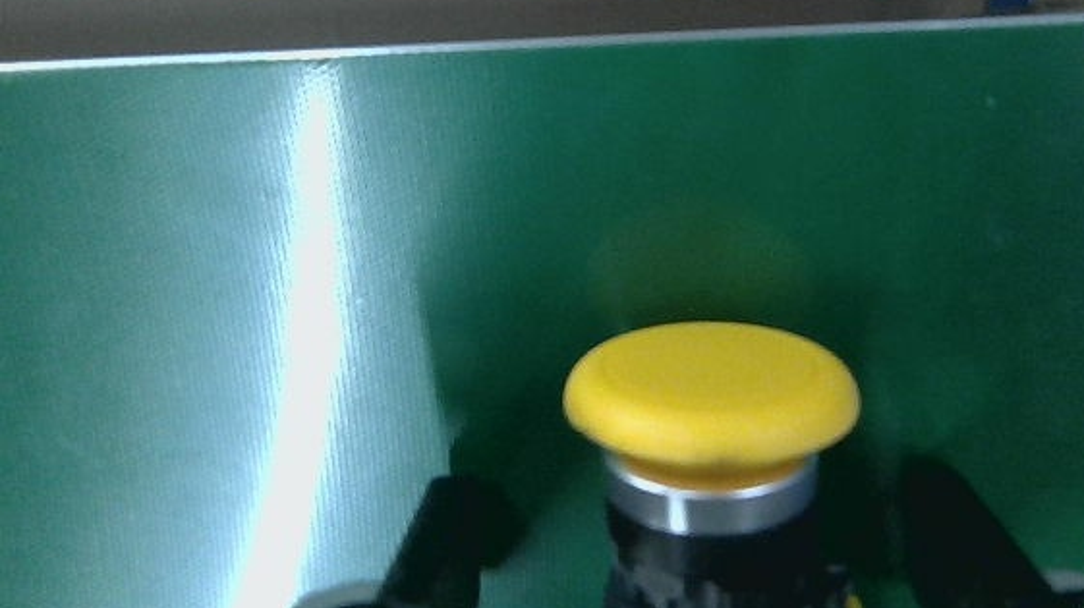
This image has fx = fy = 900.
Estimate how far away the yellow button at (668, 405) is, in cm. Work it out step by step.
Actual span ≈ 3.9 cm
Endpoints: (565, 405), (858, 405)
Span in the image = 858 - 565 = 293 px
Depth = focal length × actual span / span in the image = 900 × 3.9 / 293 = 12.0 cm
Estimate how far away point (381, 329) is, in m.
0.141
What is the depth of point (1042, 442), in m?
0.139
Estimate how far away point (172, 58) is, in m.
0.135
